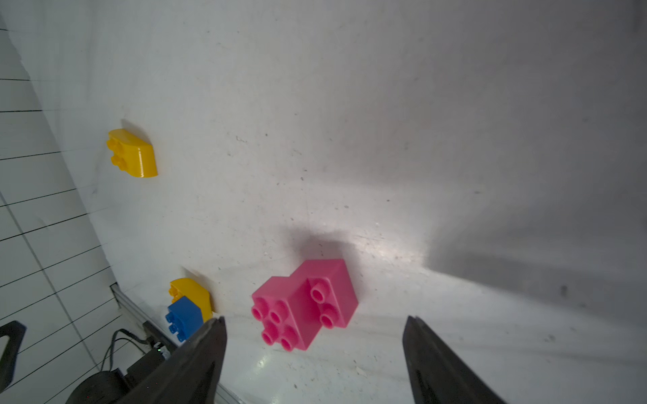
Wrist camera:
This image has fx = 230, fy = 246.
In the left-right direction, how far is the step from the fingers?
Answer: 6 mm left
Along the gripper's pointing direction, how far is the fingertip plane from the step?
Options: 29 mm | 79 mm | 48 mm
Answer: 29 mm
